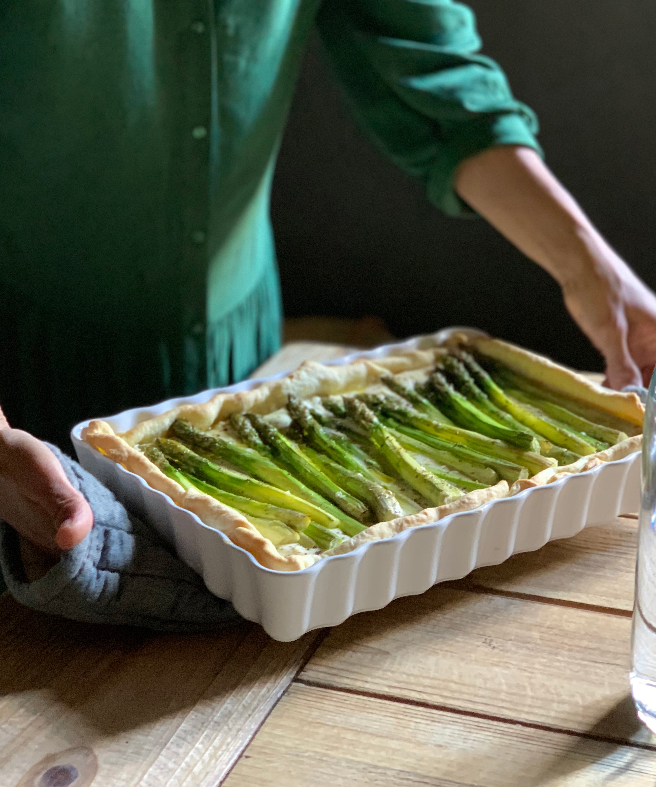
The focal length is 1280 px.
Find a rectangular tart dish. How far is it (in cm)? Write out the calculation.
Location: (391, 462)
Edges: (123, 501), (639, 442)
Size in pixels = √((639 − 123)² + (501 − 442)²) = 519 px
Physical size ≈ 29.6 cm
Distance = focal length × physical size / size in pixels = 1280 × 29.6 / 519 = 73.0 cm
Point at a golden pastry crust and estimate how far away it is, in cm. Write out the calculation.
Location: (346, 384)
Edges: (90, 443), (637, 400)
Size in pixels = √((637 − 90)² + (443 − 400)²) = 549 px
Physical size ≈ 34.2 cm
Distance = focal length × physical size / size in pixels = 1280 × 34.2 / 549 = 79.7 cm
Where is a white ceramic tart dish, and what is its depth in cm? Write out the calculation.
Location: (383, 544)
Edges: (131, 509), (639, 474)
Size in pixels = √((639 − 131)² + (509 − 474)²) = 509 px
Physical size ≈ 27.5 cm
Distance = focal length × physical size / size in pixels = 1280 × 27.5 / 509 = 69.2 cm
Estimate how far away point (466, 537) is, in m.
0.67
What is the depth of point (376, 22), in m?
0.98
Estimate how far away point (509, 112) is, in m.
0.98
